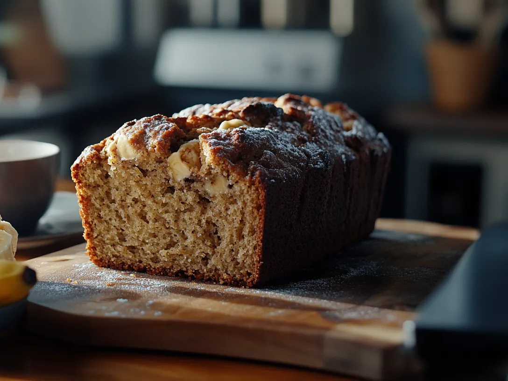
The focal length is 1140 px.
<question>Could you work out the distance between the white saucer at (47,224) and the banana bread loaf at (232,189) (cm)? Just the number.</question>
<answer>20.2</answer>
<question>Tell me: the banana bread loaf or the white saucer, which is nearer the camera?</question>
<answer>banana bread loaf</answer>
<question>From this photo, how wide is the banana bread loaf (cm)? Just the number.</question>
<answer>12.9</answer>
